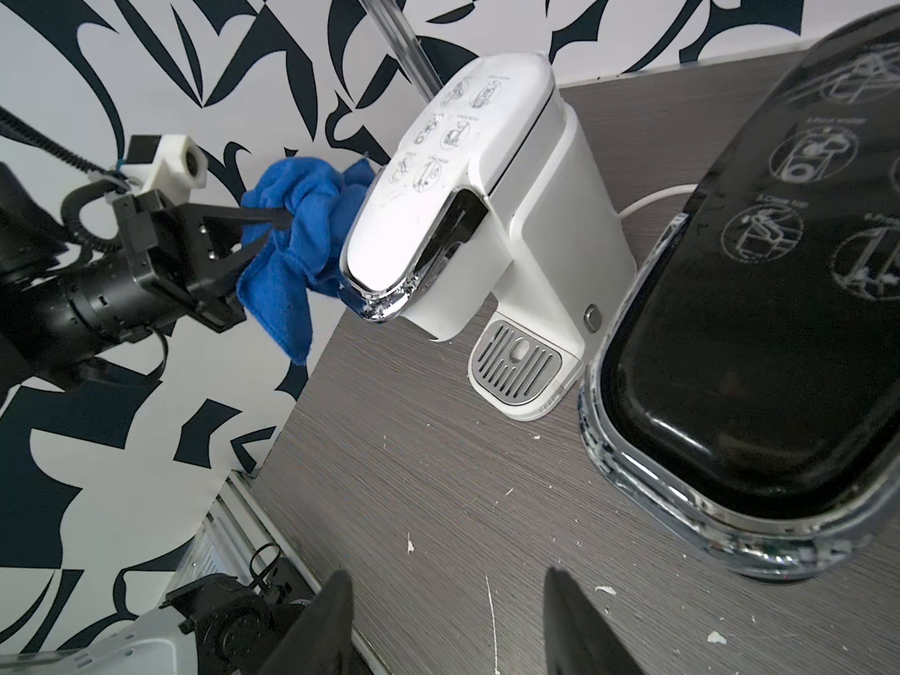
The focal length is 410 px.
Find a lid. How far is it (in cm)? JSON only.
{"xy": [462, 140], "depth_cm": 26.1}
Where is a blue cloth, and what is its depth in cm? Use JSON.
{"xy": [301, 183], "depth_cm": 30.9}
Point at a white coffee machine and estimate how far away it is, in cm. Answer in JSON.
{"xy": [486, 213], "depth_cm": 26.1}
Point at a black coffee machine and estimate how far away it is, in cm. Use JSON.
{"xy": [836, 309], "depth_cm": 11.9}
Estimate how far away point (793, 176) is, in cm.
13.8
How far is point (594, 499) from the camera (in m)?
0.360
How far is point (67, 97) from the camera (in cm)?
45.0
